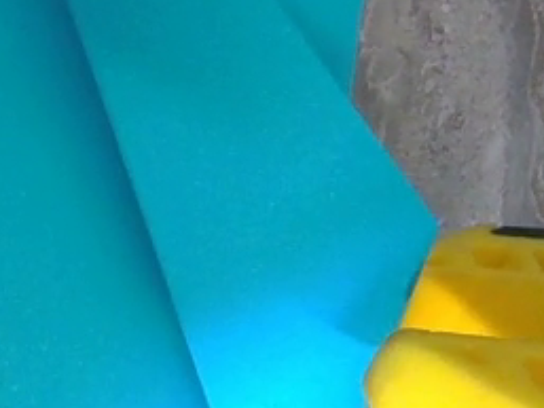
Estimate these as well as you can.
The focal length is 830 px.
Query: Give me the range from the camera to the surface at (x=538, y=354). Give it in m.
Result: 0.152
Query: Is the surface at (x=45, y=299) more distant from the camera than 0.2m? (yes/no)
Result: no
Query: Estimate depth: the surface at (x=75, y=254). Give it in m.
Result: 0.137
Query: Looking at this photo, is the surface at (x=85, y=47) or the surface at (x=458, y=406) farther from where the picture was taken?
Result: surface at (x=458, y=406)
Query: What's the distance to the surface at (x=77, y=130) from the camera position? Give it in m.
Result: 0.128
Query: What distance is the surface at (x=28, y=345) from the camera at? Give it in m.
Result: 0.139
